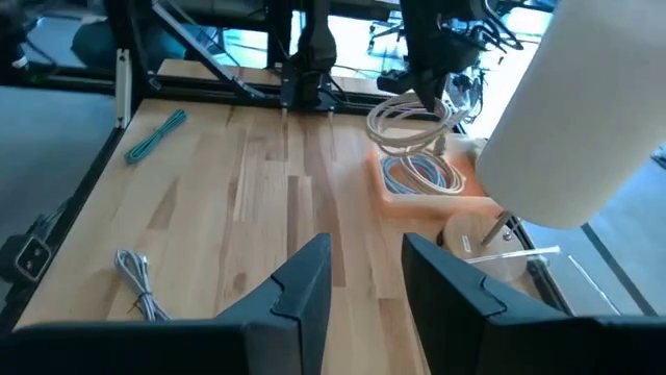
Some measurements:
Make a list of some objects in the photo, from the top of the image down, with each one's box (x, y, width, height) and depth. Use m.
- white lamp: [444, 0, 222, 256], 0.316 m
- blue cable bundle: [125, 109, 62, 56], 0.612 m
- orange tray: [367, 134, 136, 85], 0.591 m
- blue cable bundle: [382, 155, 64, 39], 0.693 m
- gray cable bundle: [114, 250, 57, 71], 0.456 m

